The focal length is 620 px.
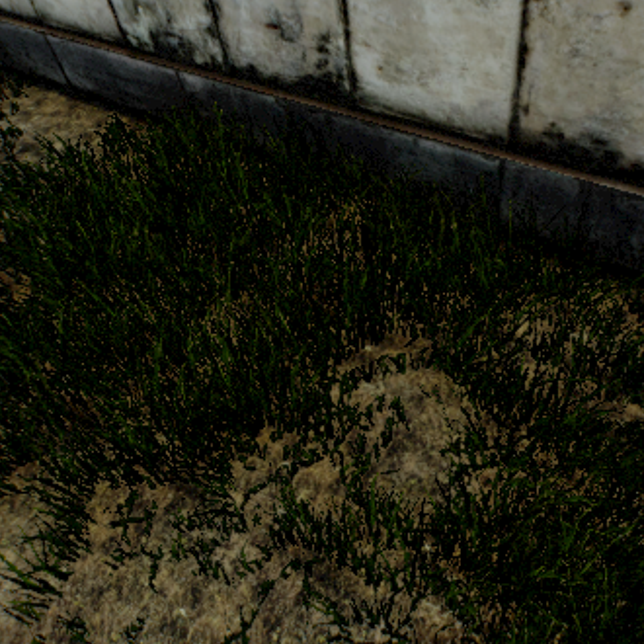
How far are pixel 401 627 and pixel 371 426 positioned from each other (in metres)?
1.24

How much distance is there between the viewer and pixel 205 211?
509 cm

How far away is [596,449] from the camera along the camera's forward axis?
3.47 meters

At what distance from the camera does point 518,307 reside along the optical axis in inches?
171

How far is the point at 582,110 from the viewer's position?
11.9ft

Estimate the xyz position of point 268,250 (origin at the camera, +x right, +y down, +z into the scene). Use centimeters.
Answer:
(-42, -57, 503)

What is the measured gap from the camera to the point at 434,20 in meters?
3.75

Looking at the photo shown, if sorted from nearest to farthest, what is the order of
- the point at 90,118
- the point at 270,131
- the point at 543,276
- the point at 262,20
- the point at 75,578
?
1. the point at 75,578
2. the point at 543,276
3. the point at 262,20
4. the point at 270,131
5. the point at 90,118

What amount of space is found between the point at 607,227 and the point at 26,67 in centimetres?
637

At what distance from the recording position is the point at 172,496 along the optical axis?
3.94 metres

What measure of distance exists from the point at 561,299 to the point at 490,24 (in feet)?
5.75

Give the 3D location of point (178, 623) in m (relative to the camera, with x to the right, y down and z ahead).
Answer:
(-0.79, 1.66, 3.48)

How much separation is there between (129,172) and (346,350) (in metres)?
2.66

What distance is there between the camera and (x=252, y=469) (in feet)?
12.6

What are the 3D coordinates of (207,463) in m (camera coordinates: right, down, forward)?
(-0.66, 0.82, 3.67)

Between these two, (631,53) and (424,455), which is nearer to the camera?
(631,53)

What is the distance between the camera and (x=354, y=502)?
3563mm

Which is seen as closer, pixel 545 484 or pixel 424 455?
pixel 545 484

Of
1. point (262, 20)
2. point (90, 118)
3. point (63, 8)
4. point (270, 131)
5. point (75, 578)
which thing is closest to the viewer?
point (75, 578)

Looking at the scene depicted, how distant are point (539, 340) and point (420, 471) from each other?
1248 millimetres

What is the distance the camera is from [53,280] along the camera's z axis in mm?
4736

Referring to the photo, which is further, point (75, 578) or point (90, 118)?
point (90, 118)

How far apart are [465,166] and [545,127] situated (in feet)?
2.23
